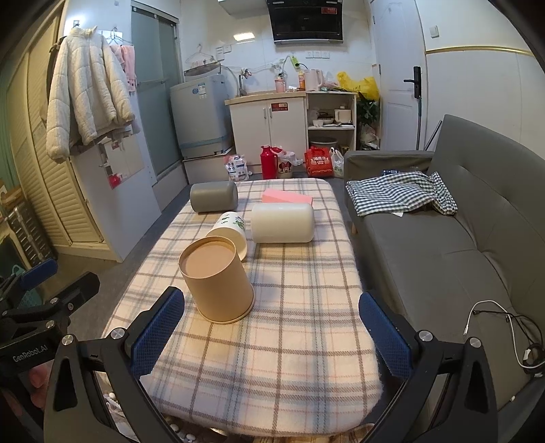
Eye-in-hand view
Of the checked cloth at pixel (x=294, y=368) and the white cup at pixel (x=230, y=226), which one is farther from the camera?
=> the white cup
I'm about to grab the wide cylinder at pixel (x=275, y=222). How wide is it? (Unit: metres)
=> approx. 0.066 metres
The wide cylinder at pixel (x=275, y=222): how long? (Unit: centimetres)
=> approx. 10.2 centimetres
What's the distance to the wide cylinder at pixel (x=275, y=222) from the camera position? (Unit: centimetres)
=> approx. 33.9 centimetres
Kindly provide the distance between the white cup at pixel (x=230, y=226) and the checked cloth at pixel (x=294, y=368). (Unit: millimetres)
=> approx. 219 millimetres
